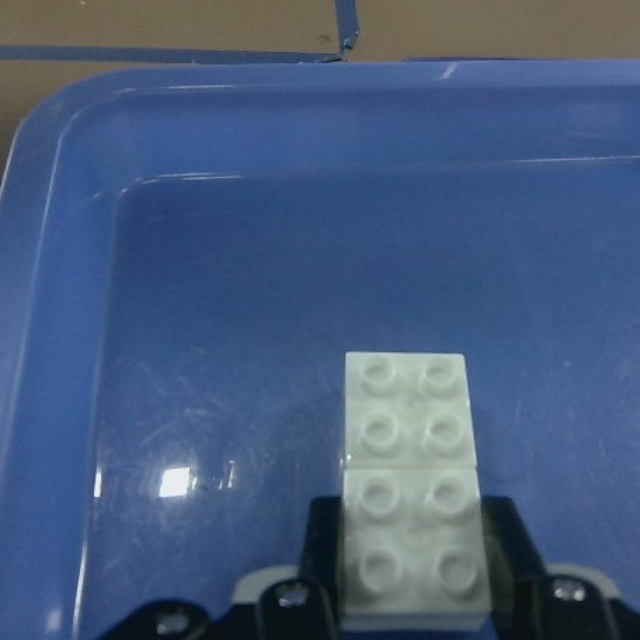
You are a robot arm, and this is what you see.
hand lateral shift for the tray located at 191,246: 6.9 centimetres to the left.
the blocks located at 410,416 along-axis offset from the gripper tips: 0.7 centimetres.
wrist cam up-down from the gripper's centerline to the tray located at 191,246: 7.2 centimetres up.
